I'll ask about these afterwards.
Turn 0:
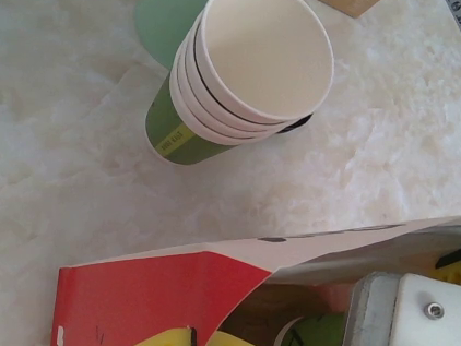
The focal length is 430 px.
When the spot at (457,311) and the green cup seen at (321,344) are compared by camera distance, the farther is the green cup seen at (321,344).
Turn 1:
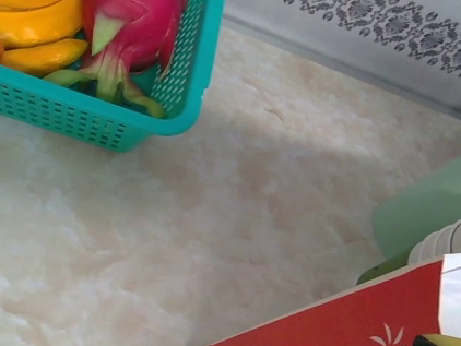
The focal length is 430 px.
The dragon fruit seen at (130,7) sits thirty-eight centimetres from the camera.
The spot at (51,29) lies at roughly forty-one centimetres from the camera.
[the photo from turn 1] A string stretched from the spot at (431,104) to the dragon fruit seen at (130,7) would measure fifty-two centimetres.
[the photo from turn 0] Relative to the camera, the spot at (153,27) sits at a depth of thirty-seven centimetres.
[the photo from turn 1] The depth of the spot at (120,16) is thirty-eight centimetres.
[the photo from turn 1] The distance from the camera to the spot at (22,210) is thirty-five centimetres.
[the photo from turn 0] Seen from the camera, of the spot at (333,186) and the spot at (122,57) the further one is the spot at (333,186).
